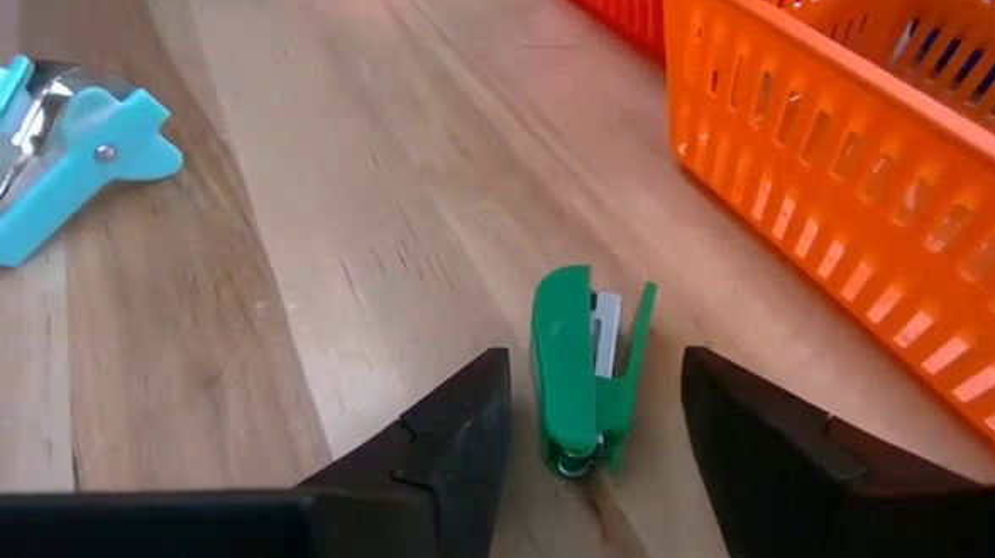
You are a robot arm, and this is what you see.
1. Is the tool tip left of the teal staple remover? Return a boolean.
False
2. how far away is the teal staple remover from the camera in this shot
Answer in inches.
Approx. 5.2 in.
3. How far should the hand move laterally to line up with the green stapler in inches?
0.2 in left.
